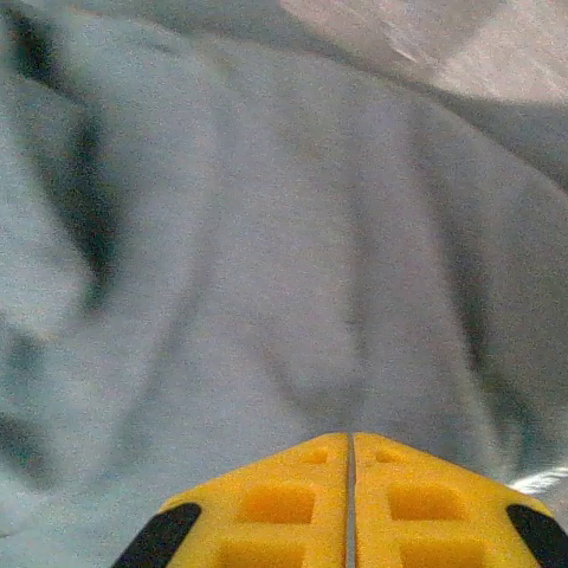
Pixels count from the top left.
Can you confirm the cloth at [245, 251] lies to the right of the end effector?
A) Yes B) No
B
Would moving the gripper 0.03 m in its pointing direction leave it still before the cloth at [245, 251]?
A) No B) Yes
B
